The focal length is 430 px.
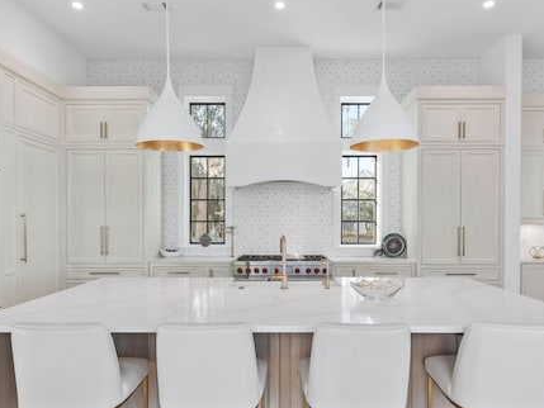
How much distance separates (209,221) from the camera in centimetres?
520

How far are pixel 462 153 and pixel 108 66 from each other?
415 centimetres

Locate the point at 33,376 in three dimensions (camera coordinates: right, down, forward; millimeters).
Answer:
(-898, 654, 1598)

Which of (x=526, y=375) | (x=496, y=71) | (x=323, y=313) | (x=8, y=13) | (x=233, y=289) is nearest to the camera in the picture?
(x=526, y=375)

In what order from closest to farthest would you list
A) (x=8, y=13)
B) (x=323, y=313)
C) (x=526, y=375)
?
(x=526, y=375) → (x=323, y=313) → (x=8, y=13)

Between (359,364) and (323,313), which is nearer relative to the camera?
(359,364)

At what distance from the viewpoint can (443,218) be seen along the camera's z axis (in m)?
4.43

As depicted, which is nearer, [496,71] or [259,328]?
[259,328]

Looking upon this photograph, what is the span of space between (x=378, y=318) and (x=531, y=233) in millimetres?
4160

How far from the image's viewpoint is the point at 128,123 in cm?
459

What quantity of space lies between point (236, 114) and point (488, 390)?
13.7ft

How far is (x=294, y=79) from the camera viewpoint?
4.70 metres

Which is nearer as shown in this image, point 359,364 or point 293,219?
point 359,364

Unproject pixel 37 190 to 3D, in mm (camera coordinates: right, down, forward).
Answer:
(-2220, -120, 4108)

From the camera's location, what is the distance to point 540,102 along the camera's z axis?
4.71 metres

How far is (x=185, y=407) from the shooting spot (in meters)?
1.58

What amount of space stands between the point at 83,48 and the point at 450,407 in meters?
4.96

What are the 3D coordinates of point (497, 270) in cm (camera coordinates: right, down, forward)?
(234, 69, 438)

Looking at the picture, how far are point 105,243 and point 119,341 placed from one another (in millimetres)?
2534

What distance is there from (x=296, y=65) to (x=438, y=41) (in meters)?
1.52

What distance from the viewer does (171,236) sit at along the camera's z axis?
5.14 m

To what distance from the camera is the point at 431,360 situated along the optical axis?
2.02 metres

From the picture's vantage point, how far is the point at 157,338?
1587 millimetres
